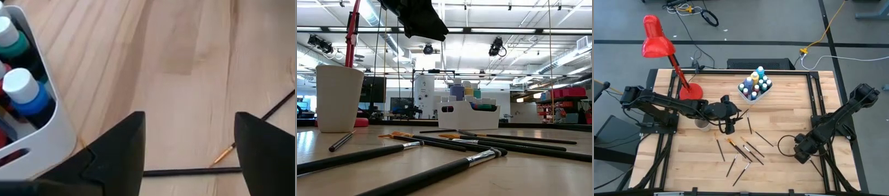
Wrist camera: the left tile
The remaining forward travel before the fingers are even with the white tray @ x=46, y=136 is 5.4 inches.
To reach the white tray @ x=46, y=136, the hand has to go left.
